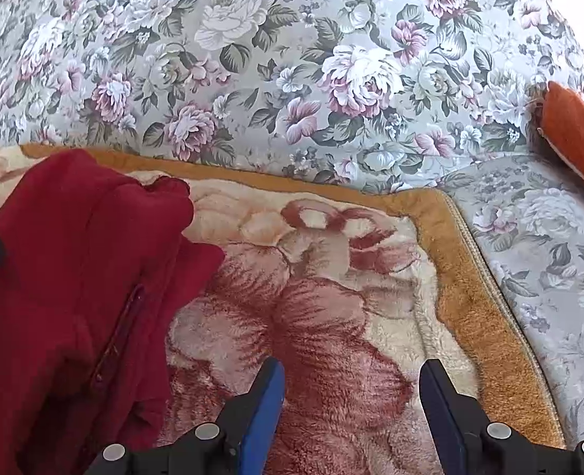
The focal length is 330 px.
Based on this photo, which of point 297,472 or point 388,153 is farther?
point 388,153

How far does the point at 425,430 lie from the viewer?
18.1cm

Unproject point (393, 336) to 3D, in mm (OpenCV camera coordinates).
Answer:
(80, 79, 245)

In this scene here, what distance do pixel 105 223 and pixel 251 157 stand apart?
305 mm

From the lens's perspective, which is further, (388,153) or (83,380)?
(388,153)

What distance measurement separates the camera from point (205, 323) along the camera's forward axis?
0.749 feet

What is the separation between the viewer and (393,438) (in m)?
0.174

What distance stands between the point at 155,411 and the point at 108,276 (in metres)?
0.079

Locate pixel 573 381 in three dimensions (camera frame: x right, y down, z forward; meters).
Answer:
(0.213, 0.105, 0.164)

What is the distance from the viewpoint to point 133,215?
19.4 cm

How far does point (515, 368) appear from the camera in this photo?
0.645 feet

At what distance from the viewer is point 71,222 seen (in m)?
0.189

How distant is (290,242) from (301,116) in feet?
0.706

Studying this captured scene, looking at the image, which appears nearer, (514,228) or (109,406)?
(109,406)

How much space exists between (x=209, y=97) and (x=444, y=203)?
1.176 feet

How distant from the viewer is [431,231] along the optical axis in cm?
37.1

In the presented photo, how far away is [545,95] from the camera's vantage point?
1.340 feet

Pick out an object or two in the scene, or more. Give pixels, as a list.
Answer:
- garment (51, 290)
